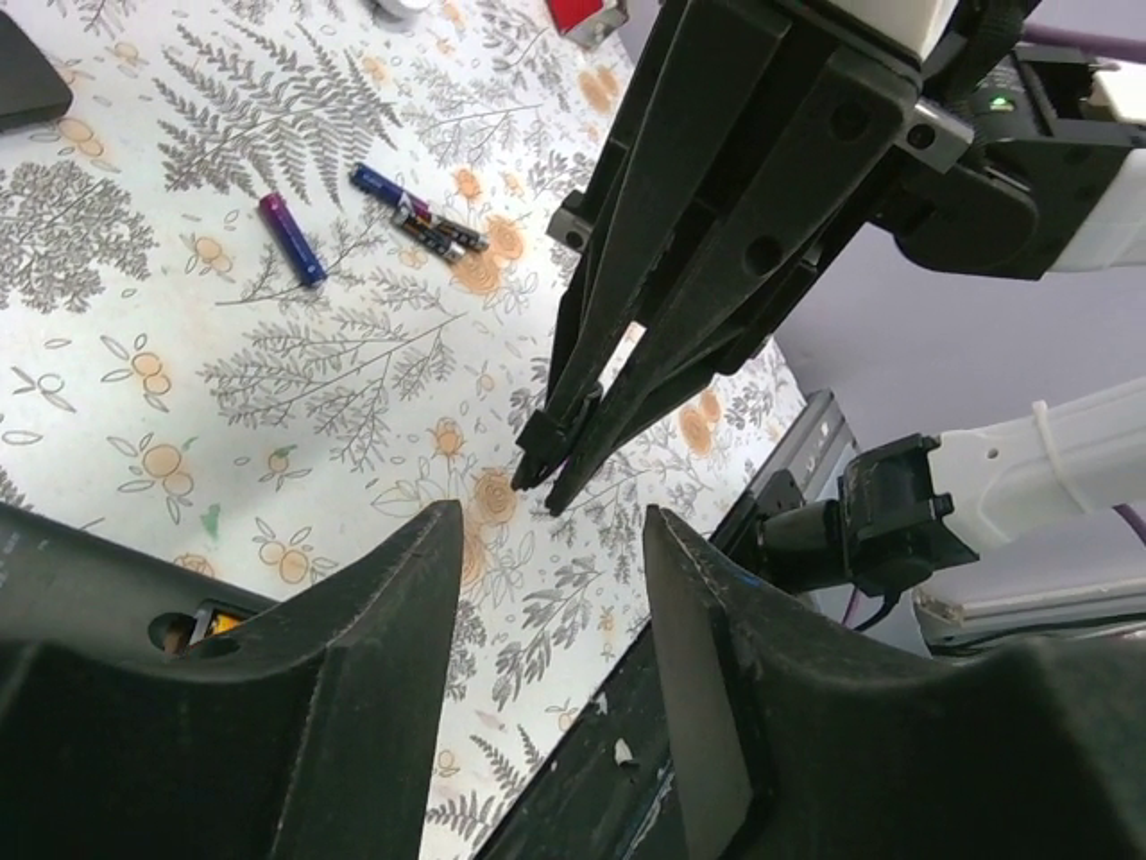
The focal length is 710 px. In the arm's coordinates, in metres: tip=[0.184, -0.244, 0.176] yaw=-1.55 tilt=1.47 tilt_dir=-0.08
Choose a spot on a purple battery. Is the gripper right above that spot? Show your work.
Purple battery: at (273, 206)
Going straight down, the gripper lands at: (227, 650)
Gap right in the image ≈ -0.034 m, after correcting for the viewing angle (in raw pixels, the point is right of the landing spot)
Gap up in the image ≈ 0.183 m
Image right, in the arm's axes = (cos(yaw), sin(yaw)) = (cos(-1.55), sin(-1.55)) = (0.021, -1.000)
Image up, in the arm's axes = (-sin(yaw), cos(yaw)) = (1.000, 0.021)
Move = gap right × image right + gap up × image up = -0.034 × (0.021, -1.000) + 0.183 × (1.000, 0.021) = (0.182, 0.038) m
Target = tip + move = (0.184, -0.244) + (0.182, 0.038) = (0.366, -0.206) m
Length of the move = √(0.182² + 0.038²) = 0.186 m
Lined up (within 0.02 m)? 0.186 ≥ 0.02, so no
